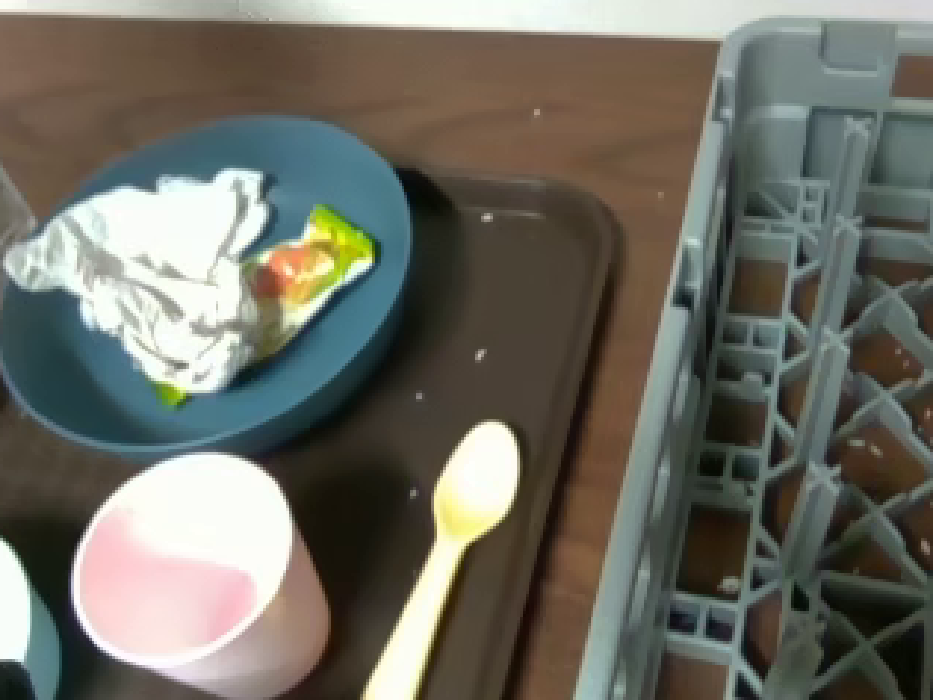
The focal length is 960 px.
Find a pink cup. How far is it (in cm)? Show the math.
Location: (199, 604)
Edge pixels: (90, 525), (328, 613)
Size in pixels = sqrt((328 - 90)**2 + (613 - 525)**2) = 254 px
True size ~ 9.0 cm
Depth = focal length * true size / size in pixels = 960 * 9.0 / 254 = 34.0 cm
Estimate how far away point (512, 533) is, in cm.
39.4
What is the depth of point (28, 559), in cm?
42.8
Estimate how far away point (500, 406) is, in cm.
43.4
